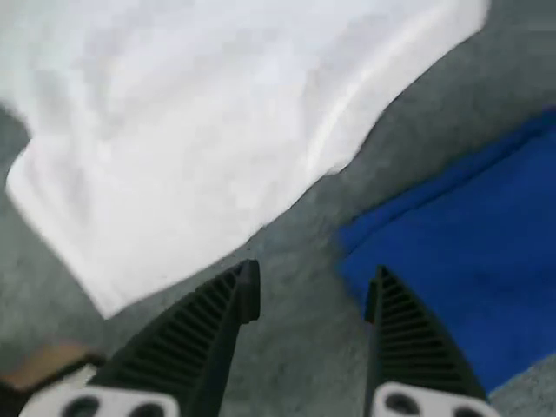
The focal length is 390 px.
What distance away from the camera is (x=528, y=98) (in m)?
0.24

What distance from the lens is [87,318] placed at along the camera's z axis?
259 millimetres

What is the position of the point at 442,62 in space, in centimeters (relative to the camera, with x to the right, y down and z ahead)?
(9.8, -8.4, 23.3)

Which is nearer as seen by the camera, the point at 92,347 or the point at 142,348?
the point at 142,348

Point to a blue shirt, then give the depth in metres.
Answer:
(469, 261), 0.245 metres

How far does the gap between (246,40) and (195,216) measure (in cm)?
10.8

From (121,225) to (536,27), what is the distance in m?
0.28

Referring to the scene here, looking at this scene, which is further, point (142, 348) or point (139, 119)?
point (139, 119)

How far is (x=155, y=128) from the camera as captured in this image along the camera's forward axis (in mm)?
230

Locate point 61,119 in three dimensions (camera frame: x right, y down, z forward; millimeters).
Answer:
(-123, -49, 228)

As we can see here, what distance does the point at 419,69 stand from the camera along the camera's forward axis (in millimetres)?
233

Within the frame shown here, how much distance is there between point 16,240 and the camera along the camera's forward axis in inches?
9.45

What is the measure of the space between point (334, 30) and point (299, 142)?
65 millimetres

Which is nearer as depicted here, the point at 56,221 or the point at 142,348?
the point at 142,348

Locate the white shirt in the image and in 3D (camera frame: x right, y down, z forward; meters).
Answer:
(201, 130), at (-0.044, -0.044, 0.232)

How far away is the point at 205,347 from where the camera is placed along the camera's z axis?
3.65 inches

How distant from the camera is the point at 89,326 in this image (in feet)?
0.86

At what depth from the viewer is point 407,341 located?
91 millimetres

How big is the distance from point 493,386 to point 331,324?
4.31 inches
